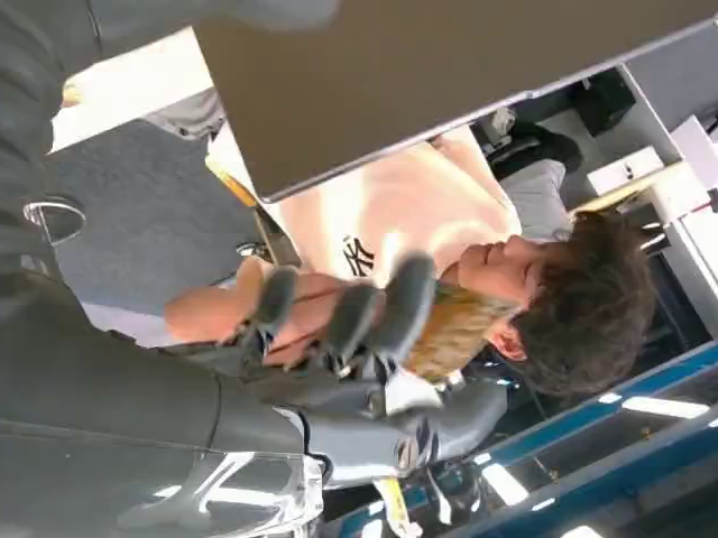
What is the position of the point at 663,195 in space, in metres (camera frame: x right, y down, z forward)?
(1.663, -0.402, 2.588)

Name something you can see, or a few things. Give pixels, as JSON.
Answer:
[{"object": "card", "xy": [460, 324]}]

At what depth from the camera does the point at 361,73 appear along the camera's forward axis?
0.239m

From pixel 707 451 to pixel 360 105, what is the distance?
3.913m

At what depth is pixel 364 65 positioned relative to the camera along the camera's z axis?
0.241 m

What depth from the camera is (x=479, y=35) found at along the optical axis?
0.240m

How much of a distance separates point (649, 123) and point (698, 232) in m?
3.053

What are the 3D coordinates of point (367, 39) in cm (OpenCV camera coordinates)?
(0.4, -11.8, 24.9)

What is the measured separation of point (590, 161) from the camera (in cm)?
258.1

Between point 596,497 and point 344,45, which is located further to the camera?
point 596,497

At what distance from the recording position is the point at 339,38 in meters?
0.252

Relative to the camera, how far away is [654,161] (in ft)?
8.081

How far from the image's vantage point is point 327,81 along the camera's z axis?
0.240 metres

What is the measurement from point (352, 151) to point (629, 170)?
271.3cm

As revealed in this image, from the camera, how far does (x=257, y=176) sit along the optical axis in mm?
221

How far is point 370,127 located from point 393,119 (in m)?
0.011

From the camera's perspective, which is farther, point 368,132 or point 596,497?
point 596,497
